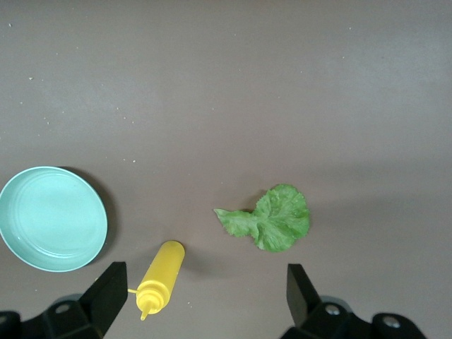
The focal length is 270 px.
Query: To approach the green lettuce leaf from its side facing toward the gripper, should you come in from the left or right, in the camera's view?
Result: left
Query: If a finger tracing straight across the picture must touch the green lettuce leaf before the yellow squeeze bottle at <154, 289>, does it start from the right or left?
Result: right
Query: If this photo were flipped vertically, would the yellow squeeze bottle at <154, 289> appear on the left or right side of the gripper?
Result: left
